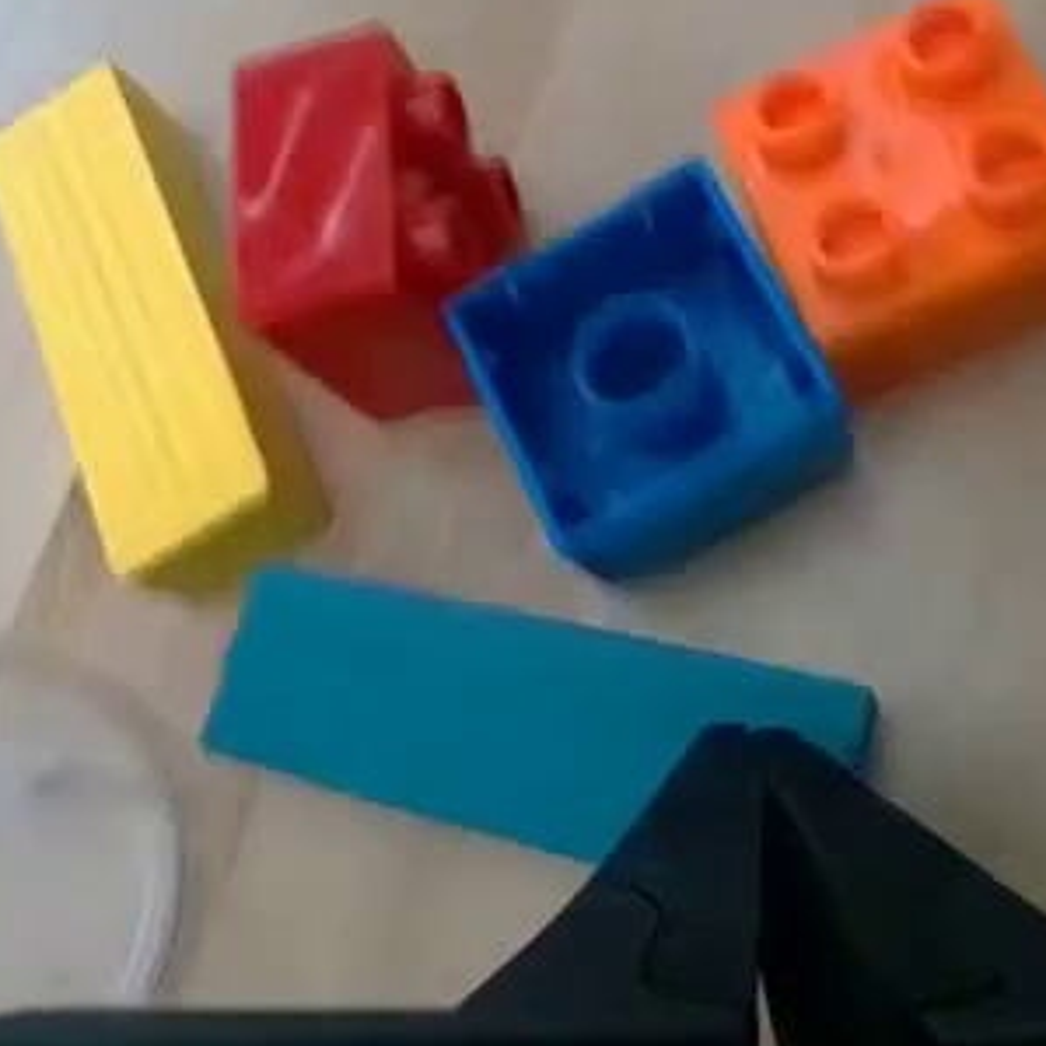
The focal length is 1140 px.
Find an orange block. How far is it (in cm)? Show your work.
Location: (918, 173)
Opposite edges: (851, 43), (993, 344)
Size in pixels = sqrt((993 - 851)^2 + (344 - 43)^2) = 333 px
Actual size ≈ 3.5 cm
Depth = focal length * actual size / size in pixels = 1140 * 3.5 / 333 = 12.0 cm
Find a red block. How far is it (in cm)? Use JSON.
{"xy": [351, 215], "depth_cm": 11.9}
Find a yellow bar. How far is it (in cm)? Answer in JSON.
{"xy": [138, 327], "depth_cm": 14.3}
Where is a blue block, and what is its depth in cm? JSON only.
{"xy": [638, 372], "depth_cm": 12.0}
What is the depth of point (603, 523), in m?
0.113
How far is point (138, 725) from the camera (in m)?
0.147
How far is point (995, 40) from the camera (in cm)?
11.3
